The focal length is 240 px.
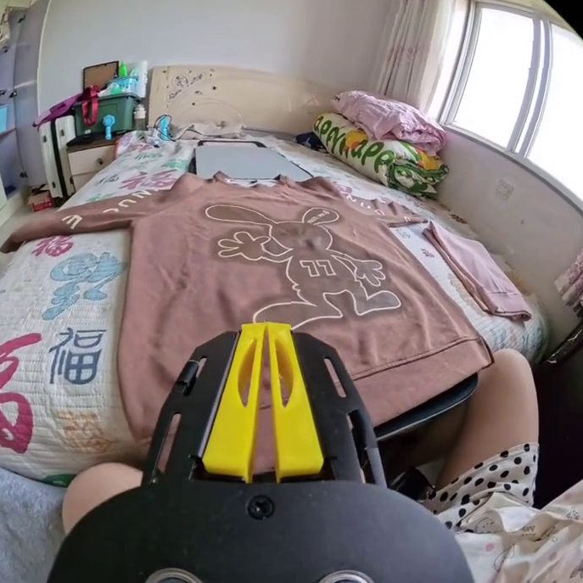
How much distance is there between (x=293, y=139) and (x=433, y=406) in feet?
10.16

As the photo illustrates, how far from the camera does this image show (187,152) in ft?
4.76

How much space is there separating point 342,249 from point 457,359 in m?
0.42

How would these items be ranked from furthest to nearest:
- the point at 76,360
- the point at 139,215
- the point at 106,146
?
the point at 106,146 > the point at 139,215 > the point at 76,360

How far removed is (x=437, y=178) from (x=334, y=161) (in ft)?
3.27

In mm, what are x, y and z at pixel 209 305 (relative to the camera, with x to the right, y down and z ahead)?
(-153, 25, 426)

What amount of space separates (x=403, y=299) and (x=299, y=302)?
29.4cm

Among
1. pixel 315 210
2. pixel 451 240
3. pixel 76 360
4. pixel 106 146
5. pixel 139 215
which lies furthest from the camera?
pixel 106 146

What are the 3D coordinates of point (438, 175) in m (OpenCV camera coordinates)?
(1.395, -1.118, 1.902)

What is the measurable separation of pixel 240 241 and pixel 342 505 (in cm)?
61.1

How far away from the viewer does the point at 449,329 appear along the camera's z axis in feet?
1.76

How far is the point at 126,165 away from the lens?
1.14 metres

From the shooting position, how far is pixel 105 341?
0.33 meters

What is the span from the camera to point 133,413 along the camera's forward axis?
245 mm

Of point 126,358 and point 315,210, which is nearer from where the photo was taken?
point 126,358

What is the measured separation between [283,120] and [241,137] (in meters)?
0.78

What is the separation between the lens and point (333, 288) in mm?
550

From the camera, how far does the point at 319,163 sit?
1825 mm

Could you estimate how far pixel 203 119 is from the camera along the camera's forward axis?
2.28 metres

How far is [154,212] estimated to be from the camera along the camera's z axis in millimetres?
651

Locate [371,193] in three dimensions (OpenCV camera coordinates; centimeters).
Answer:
(51.9, -63.2, 144.6)

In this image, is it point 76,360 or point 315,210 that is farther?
point 315,210

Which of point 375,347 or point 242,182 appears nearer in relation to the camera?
point 375,347
